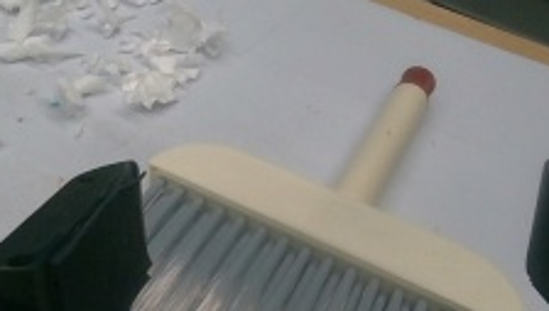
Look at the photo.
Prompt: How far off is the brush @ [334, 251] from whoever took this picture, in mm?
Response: 210 millimetres

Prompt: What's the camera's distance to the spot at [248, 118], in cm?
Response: 29.8 centimetres

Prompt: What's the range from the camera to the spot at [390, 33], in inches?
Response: 16.2 inches

